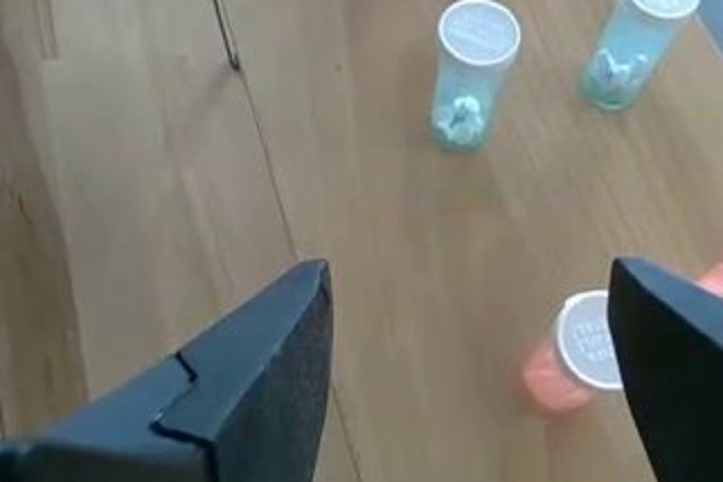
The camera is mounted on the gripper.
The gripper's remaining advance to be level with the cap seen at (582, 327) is 6.7 centimeters.
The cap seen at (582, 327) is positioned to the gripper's right.
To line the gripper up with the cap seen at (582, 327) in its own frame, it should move 3.3 centimeters to the right and 5.1 centimeters down.
